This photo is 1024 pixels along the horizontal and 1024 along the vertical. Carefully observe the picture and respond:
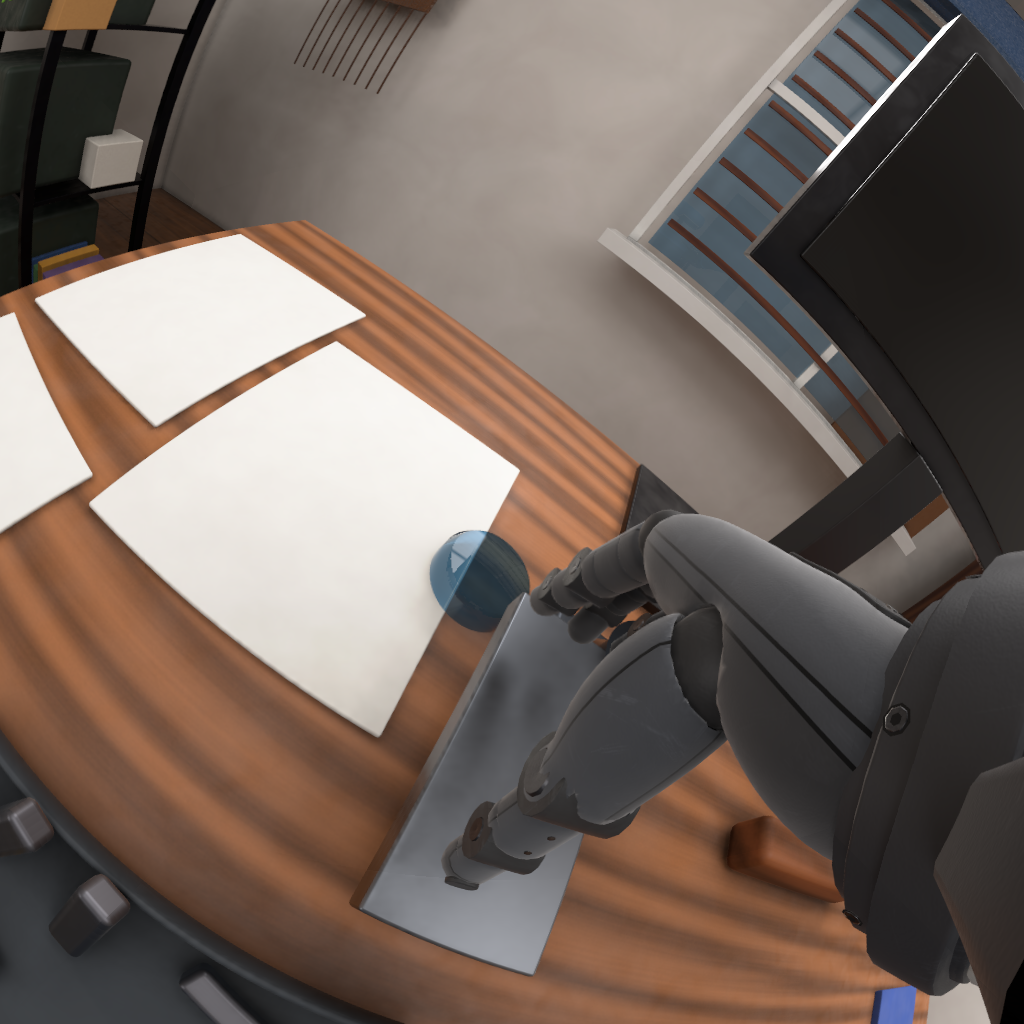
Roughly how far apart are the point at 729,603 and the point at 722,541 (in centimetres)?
2.2

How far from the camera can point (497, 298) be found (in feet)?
5.107

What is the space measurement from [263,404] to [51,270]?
1.277 metres

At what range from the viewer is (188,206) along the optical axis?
168.5 cm

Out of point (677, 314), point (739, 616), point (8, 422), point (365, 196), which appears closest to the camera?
point (739, 616)

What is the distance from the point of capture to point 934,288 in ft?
0.792

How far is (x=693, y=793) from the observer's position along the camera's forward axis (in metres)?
0.310

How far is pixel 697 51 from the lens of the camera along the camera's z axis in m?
0.851

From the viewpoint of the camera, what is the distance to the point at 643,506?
510 mm

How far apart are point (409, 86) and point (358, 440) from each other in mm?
1708

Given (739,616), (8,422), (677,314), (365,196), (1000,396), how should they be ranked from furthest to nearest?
(365,196) → (677,314) → (1000,396) → (8,422) → (739,616)

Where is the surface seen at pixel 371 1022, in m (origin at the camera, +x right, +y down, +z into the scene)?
(-0.059, 0.214, 0.105)

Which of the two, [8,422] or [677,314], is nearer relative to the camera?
[8,422]

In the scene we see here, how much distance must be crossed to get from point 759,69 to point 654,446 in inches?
55.26

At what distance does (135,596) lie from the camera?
19.2cm

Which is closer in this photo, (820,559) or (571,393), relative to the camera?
(820,559)

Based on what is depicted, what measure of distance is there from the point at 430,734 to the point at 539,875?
10.9 cm

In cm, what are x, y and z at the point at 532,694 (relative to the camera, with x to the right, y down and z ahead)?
(1.0, 8.8, 21.5)

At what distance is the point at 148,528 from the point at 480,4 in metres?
1.883

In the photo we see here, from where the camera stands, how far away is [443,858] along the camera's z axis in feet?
0.382

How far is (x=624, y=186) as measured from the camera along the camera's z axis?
3.941 ft

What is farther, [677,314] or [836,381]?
[677,314]

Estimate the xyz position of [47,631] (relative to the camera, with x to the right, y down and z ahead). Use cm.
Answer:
(-23.6, 6.1, 14.9)
